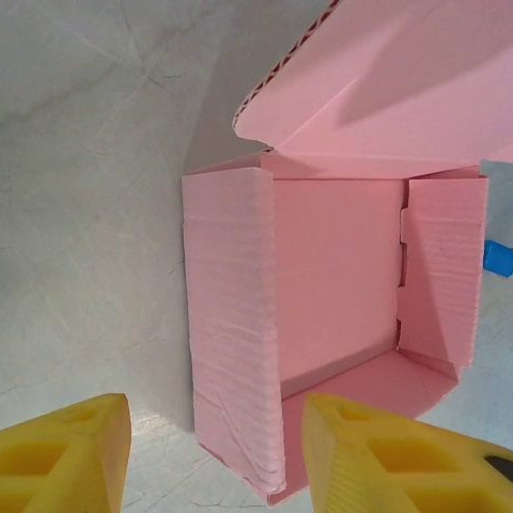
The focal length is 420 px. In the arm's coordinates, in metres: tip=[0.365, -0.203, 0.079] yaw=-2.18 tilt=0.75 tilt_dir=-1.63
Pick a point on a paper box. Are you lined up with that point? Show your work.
Paper box: pixel (336, 243)
Spot straight below the gripper: (104, 353)
Offset right in the image: about 0.118 m
Offset up in the image: about 0.031 m
Image right, in the arm's axes = (cos(yaw), sin(yaw)) = (cos(-2.18), sin(-2.18)) = (-0.572, -0.820)
Image up, in the arm's axes = (-sin(yaw), cos(yaw)) = (0.820, -0.572)
Move = offset right * image right + offset up * image up = 0.118 * (-0.572, -0.820) + 0.031 * (0.820, -0.572) = (-0.042, -0.114) m
Target = tip + move = (0.365, -0.203) + (-0.042, -0.114) = (0.323, -0.317) m
Distance to move = sqrt((-0.042)^2 + (-0.114)^2) = 0.121 m
Lined up (within 0.02 m)? 0.121 >= 0.02, so no
